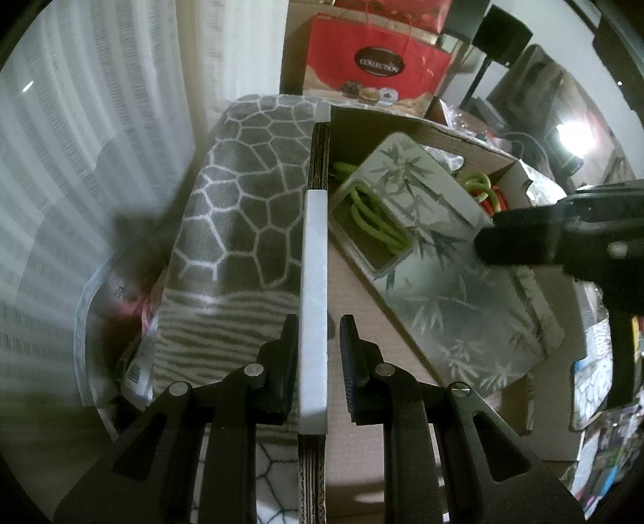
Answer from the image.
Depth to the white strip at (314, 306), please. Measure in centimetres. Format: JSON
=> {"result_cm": 8.2}
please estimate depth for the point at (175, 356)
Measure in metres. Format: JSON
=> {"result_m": 0.108}
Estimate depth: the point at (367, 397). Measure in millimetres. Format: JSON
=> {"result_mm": 66}
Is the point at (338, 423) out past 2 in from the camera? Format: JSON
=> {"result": true}
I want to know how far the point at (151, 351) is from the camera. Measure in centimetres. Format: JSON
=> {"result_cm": 27.8}
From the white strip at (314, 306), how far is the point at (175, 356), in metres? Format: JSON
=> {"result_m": 0.099}
